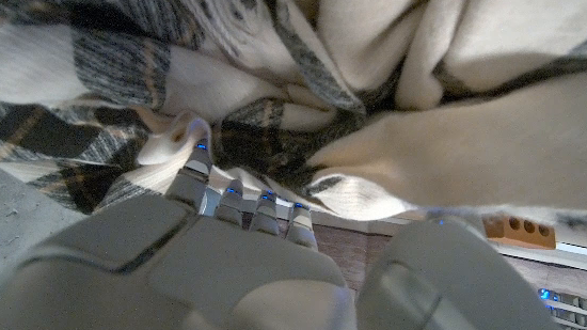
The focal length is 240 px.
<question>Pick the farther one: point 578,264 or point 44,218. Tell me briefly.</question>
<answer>That would be point 578,264.</answer>
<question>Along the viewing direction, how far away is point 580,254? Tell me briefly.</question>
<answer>I'd say 542 millimetres.</answer>
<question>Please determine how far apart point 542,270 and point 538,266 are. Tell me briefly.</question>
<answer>Straight line: 11 millimetres.</answer>
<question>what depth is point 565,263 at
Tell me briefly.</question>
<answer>Point 565,263 sits about 550 millimetres away.</answer>
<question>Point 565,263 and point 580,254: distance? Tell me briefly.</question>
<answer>37 millimetres or so.</answer>
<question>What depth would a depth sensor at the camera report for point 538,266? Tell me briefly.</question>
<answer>I'd estimate 566 millimetres.</answer>
